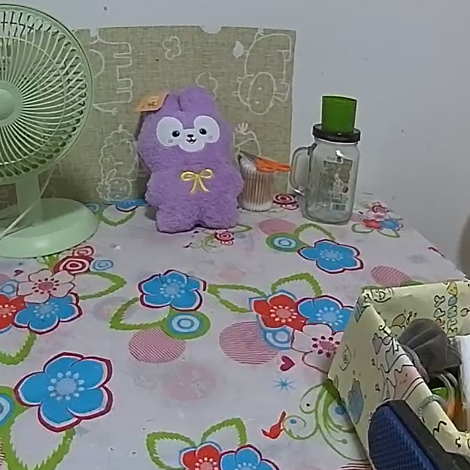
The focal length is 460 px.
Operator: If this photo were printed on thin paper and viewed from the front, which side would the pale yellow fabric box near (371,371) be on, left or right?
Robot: right
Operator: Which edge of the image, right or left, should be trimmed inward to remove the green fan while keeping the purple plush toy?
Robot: left
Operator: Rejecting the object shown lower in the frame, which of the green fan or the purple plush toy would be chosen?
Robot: the green fan
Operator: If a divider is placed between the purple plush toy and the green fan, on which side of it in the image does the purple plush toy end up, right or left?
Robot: right
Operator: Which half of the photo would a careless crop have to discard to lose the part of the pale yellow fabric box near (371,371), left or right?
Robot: right
